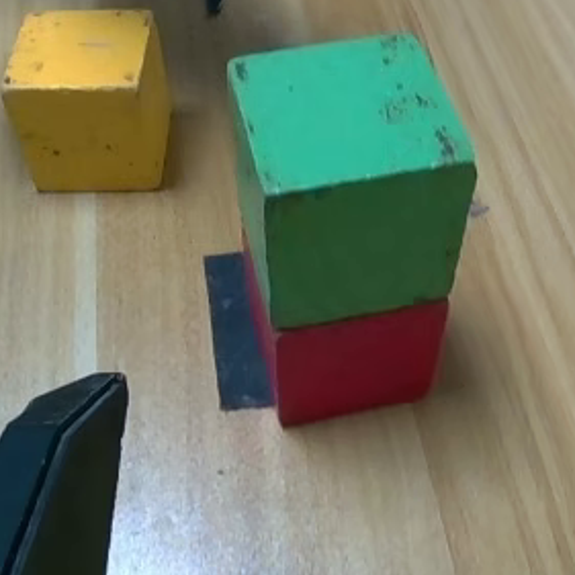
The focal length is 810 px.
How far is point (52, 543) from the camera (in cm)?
9.4
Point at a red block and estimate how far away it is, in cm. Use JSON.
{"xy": [371, 361], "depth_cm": 18.9}
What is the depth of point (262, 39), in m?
0.296
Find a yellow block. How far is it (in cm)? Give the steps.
Location: (84, 93)
Edge pixels: (84, 13), (88, 189)
Span in pixels = √((88 - 84)² + (189 - 13)²) = 176 px
Actual span ≈ 5.2 cm
Distance from the camera = focal length · actual span / span in pixels = 810 · 5.2 / 176 = 23.9 cm
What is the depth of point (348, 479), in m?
0.196
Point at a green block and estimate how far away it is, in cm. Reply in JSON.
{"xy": [357, 174], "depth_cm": 14.4}
